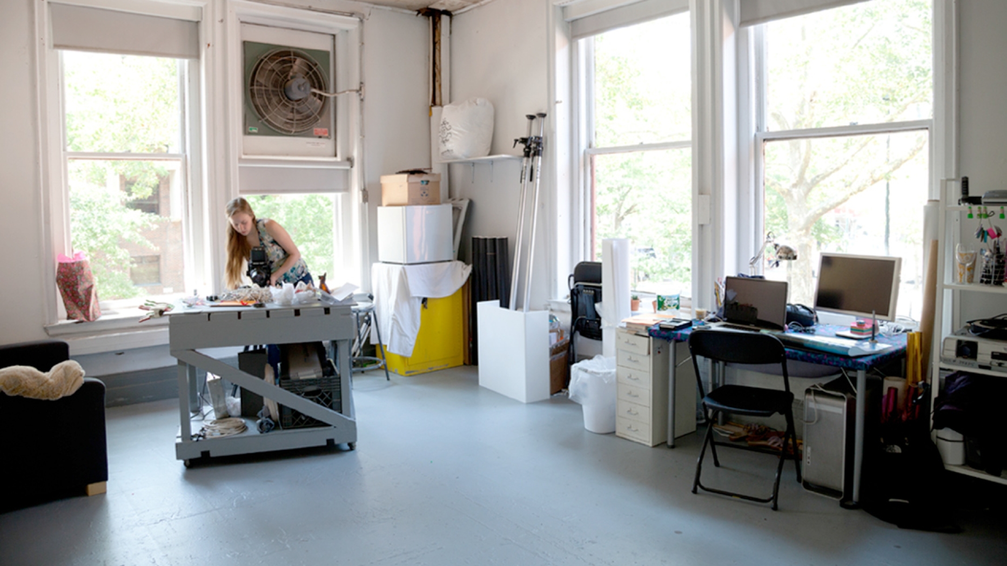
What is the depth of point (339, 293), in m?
5.871
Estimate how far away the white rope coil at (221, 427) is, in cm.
427.3
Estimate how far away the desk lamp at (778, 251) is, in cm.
434.0
